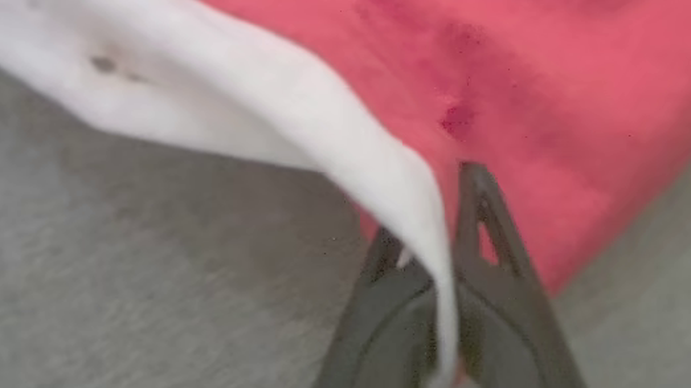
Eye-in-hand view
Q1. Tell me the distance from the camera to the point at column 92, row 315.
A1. I'd estimate 0.114 m.

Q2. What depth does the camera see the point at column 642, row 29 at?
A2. That's 0.121 m.

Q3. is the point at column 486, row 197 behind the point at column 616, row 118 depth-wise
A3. no

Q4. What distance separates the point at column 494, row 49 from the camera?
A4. Around 0.112 m.

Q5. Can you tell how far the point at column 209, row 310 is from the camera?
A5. It's 0.117 m away.

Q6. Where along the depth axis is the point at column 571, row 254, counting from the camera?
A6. 0.113 m.

